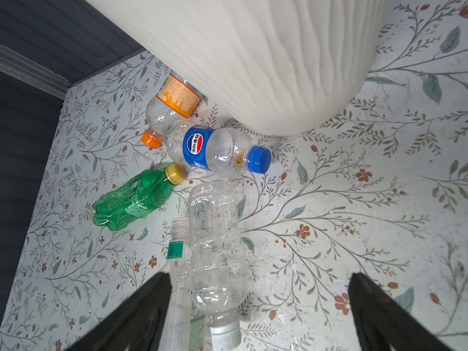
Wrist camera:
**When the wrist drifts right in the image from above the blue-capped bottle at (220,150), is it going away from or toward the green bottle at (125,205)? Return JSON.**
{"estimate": "away from"}

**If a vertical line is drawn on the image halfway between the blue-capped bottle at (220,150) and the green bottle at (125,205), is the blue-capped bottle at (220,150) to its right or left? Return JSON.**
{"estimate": "right"}

